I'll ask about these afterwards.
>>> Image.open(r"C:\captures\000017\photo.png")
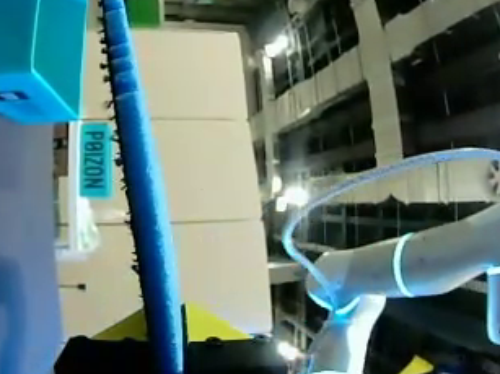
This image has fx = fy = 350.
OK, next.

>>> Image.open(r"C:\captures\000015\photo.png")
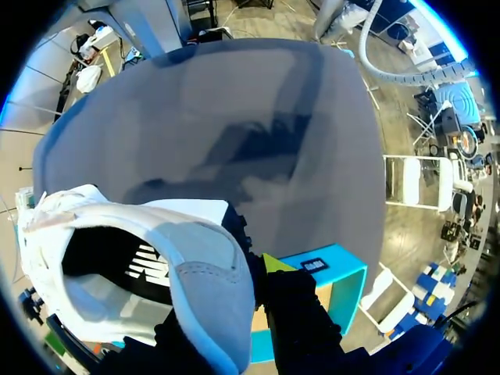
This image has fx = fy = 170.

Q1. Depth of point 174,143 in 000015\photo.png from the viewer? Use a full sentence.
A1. Relative to the camera, point 174,143 in 000015\photo.png sits at a depth of 35 centimeters.

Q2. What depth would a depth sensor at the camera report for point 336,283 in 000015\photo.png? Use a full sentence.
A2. Point 336,283 in 000015\photo.png appears at a camera distance of 40 centimeters.

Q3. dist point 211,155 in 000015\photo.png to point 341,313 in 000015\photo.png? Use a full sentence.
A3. The estimated distance from point 341,313 in 000015\photo.png to point 211,155 in 000015\photo.png is 59 centimeters.

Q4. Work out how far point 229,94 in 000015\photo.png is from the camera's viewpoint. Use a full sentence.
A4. Looking through the camera, point 229,94 in 000015\photo.png is about 35 centimeters away.

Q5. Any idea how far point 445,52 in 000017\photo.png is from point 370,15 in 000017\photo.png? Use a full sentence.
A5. As the crow flies, point 445,52 in 000017\photo.png to point 370,15 in 000017\photo.png is 146 centimeters.

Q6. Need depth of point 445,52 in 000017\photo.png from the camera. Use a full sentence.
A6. Relative to the camera, point 445,52 in 000017\photo.png sits at a depth of 409 centimeters.

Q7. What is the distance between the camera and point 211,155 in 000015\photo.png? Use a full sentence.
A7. Along the camera's viewing axis, point 211,155 in 000015\photo.png is 36 centimeters out.

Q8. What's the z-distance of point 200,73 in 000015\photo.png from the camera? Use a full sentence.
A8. The camera's distance to point 200,73 in 000015\photo.png comes out to 34 centimeters.

